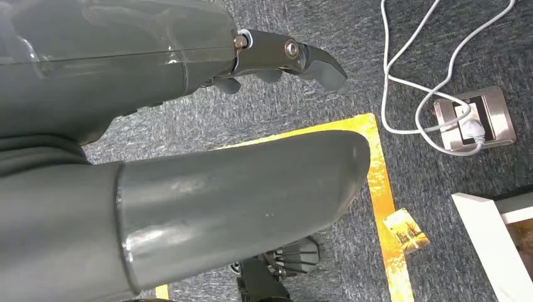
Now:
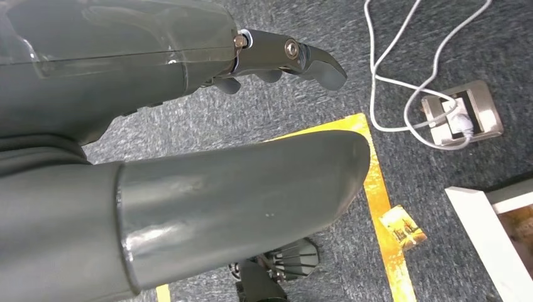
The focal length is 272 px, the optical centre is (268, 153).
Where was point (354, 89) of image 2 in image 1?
[365, 88]
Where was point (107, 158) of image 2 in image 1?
[109, 144]
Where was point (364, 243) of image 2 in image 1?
[366, 244]
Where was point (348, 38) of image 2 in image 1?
[362, 36]
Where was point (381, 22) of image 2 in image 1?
[397, 20]
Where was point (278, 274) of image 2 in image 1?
[280, 271]
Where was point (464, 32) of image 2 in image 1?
[483, 35]
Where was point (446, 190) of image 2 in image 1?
[453, 196]
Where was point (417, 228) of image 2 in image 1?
[421, 232]
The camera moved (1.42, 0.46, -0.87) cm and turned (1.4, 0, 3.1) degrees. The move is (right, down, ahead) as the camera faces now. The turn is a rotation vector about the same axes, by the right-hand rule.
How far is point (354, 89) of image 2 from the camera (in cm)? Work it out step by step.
Same point in image 1: (365, 88)
Lens distortion: small
Without the rotation = (365, 88) rotated by (-1.4, 0, -3.1) degrees = (361, 90)
Disparity in x = 361 - 354 = 7 px, too small to triangulate
Estimated depth ~ 67.1 cm
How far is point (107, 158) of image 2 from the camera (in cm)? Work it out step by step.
Same point in image 1: (109, 144)
Lens distortion: small
Without the rotation = (109, 144) rotated by (-1.4, 0, -3.1) degrees = (109, 159)
Disparity in x = 109 - 107 = 2 px, too small to triangulate
Estimated depth ~ 95.2 cm
